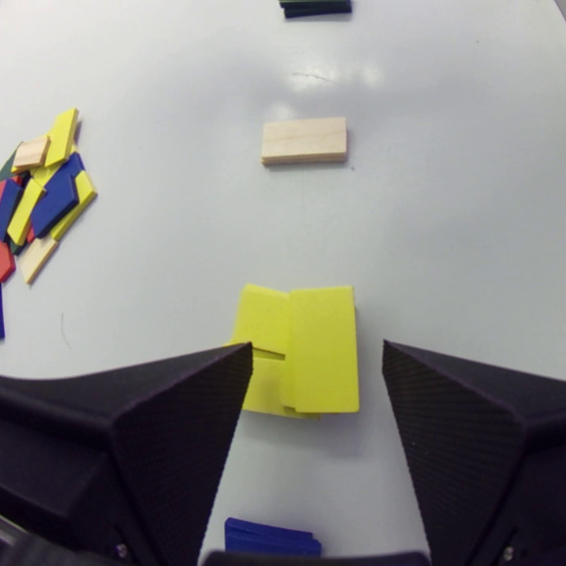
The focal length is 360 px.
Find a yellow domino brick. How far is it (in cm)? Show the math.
Pixel: (321, 356)
Opposite edges: (318, 288), (324, 412)
Size in the image = √((324 − 318)² + (412 − 288)²) = 124 px
Real size ≈ 4.4 cm
Distance = focal length × real size / size in the image = 360 × 4.4 / 124 = 12.8 cm
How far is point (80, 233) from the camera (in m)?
0.18
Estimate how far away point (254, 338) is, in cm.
13.0
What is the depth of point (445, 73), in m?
0.16
